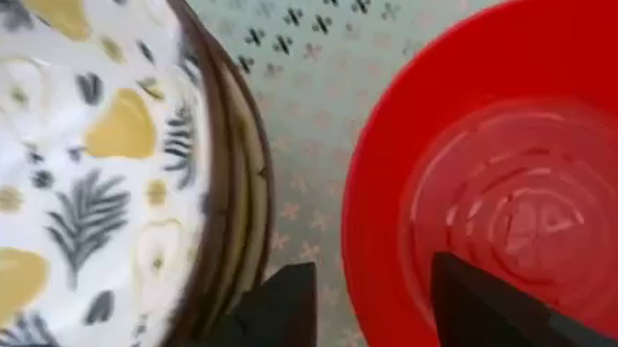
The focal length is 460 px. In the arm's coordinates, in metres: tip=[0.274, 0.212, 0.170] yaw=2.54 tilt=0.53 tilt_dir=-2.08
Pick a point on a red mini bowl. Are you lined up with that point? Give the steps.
Red mini bowl: pixel (536, 198)
Where the gripper would land: (365, 269)
Offset right in the image ≈ 0.054 m
Offset up in the image ≈ 0.021 m
Image right, in the arm's axes = (cos(yaw), sin(yaw)) = (cos(2.54), sin(2.54)) = (-0.824, 0.566)
Image up, in the arm's axes = (-sin(yaw), cos(yaw)) = (-0.566, -0.824)
Move = offset right × image right + offset up × image up = 0.054 × (-0.824, 0.566) + 0.021 × (-0.566, -0.824) = (-0.056, 0.013) m
New position = tip + move = (0.274, 0.212) + (-0.056, 0.013) = (0.218, 0.225) m
Length of the move = √((-0.056)² + 0.013²) = 0.057 m
Lined up (within 0.02 m)? 0.057 ≥ 0.02, so no
